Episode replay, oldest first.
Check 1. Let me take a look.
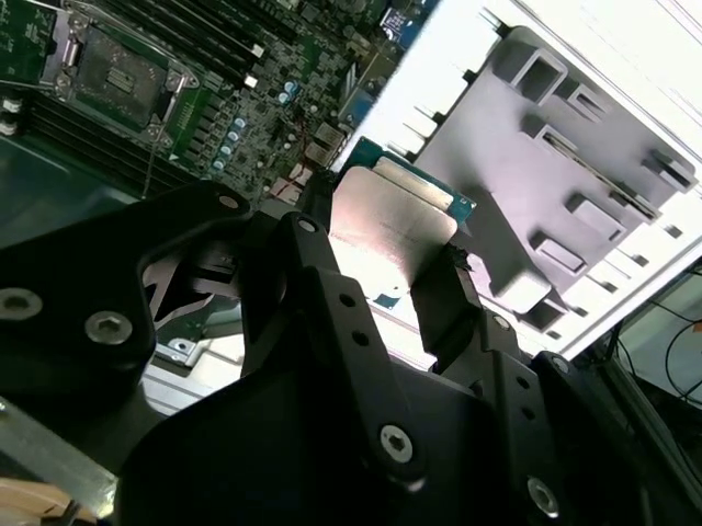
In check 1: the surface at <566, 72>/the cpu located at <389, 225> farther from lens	the surface at <566, 72>
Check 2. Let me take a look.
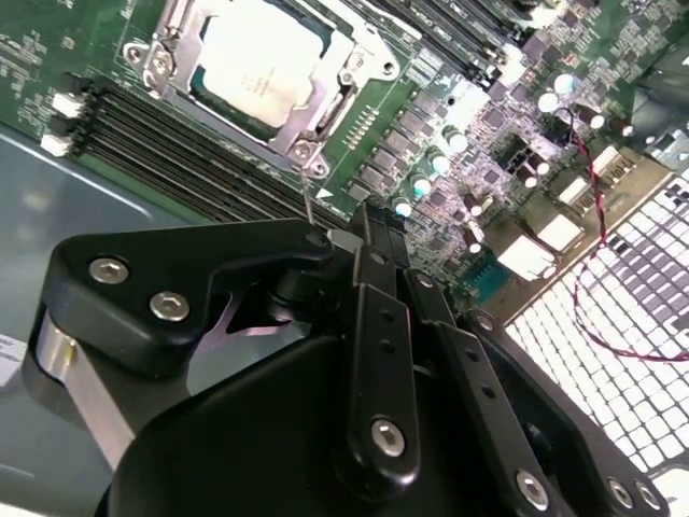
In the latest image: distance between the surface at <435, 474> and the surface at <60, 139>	0.20 meters
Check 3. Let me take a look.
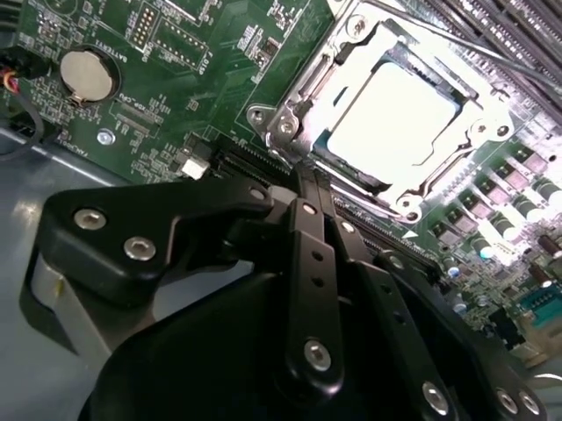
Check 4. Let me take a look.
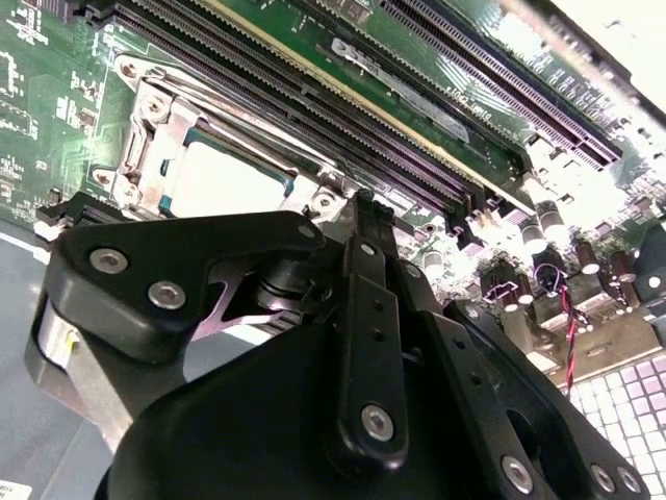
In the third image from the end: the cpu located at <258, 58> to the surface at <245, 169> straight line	0.05 meters
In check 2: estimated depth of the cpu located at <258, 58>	0.18 meters
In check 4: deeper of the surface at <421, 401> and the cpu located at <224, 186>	the cpu located at <224, 186>
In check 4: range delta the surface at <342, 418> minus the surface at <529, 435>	-0.03 meters
